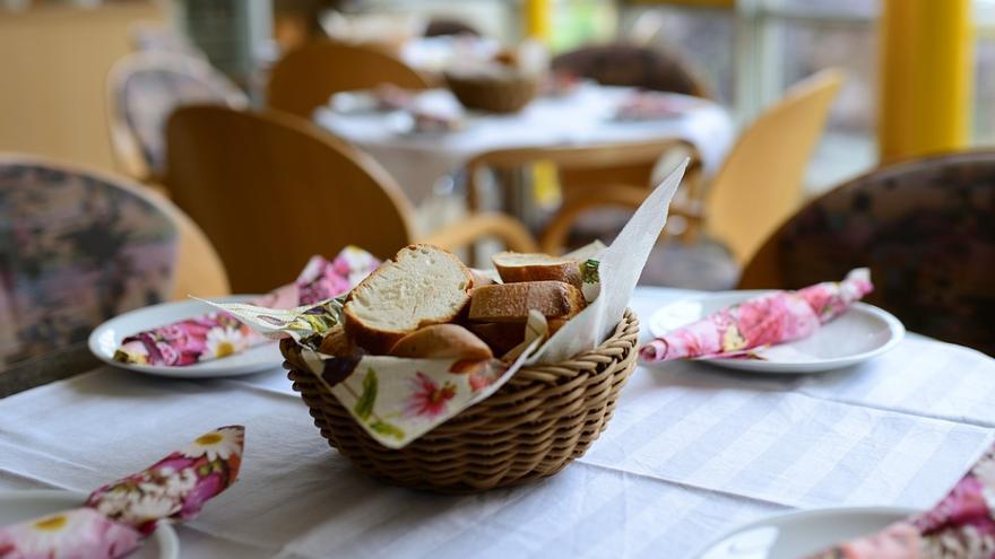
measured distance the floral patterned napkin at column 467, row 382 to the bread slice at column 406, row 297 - 0.11 meters.
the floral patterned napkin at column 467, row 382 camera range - 1.05 meters.
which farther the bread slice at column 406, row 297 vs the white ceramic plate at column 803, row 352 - The white ceramic plate.
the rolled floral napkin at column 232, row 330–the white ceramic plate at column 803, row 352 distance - 0.41 meters.
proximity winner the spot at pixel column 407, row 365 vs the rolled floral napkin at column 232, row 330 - The spot at pixel column 407, row 365.
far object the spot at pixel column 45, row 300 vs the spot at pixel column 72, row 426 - The spot at pixel column 45, row 300.
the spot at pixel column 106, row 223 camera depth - 1.75 meters.
